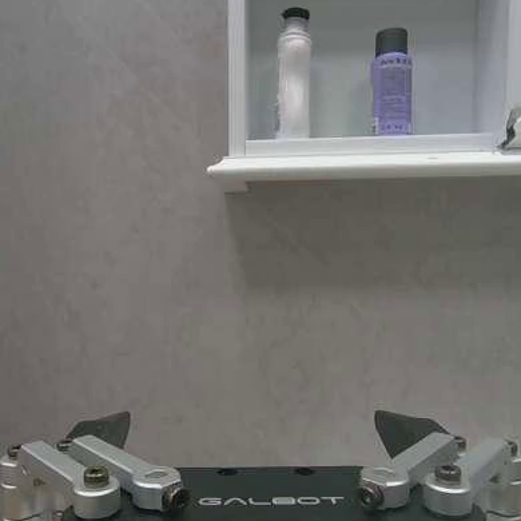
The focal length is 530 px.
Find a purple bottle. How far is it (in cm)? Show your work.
Position in the image: (392, 66)
Endpoints: (372, 82), (410, 82)
Size in pixels = 410 − 372 = 38 px
Actual size ≈ 4.0 cm
Depth = focal length × actual size / size in pixels = 530 × 4.0 / 38 = 55.8 cm
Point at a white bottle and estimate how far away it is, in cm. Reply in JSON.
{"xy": [294, 40], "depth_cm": 56.7}
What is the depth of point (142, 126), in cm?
66.5
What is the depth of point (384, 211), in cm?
63.6
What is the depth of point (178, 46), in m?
0.651
